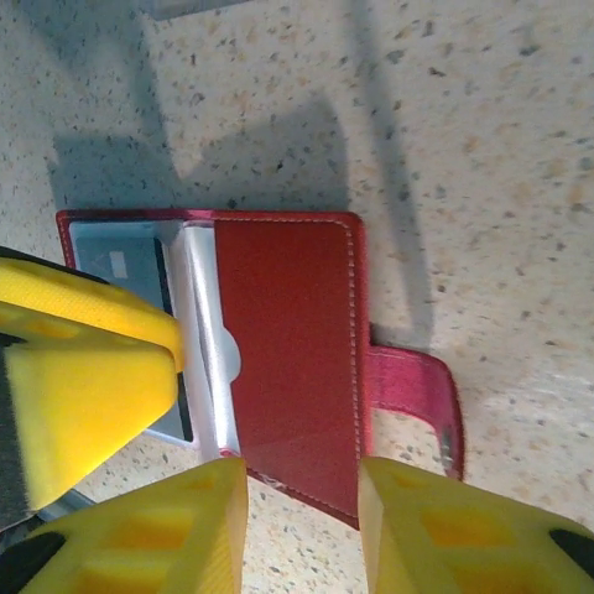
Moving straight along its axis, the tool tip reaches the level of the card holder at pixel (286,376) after 7 cm.
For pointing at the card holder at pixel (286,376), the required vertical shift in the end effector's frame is down.
